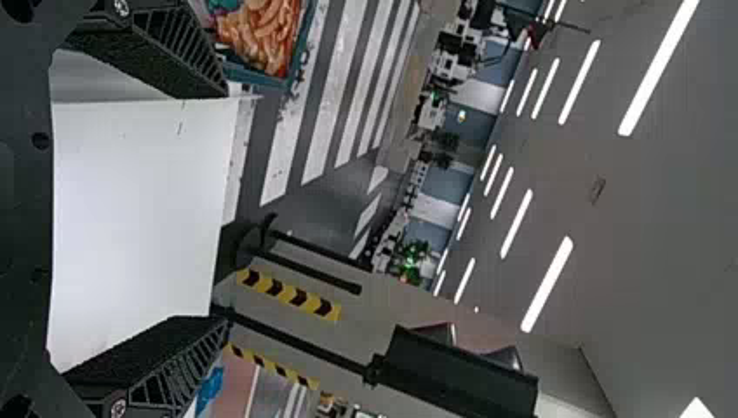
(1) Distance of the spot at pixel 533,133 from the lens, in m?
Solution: About 7.591 metres.
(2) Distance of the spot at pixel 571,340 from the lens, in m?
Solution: About 3.275 metres.
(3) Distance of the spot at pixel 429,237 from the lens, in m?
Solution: About 16.028 metres.
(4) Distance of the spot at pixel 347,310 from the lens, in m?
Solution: About 2.738 metres.
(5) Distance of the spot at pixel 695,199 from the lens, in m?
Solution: About 2.404 metres.
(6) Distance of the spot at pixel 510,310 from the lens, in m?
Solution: About 5.063 metres.
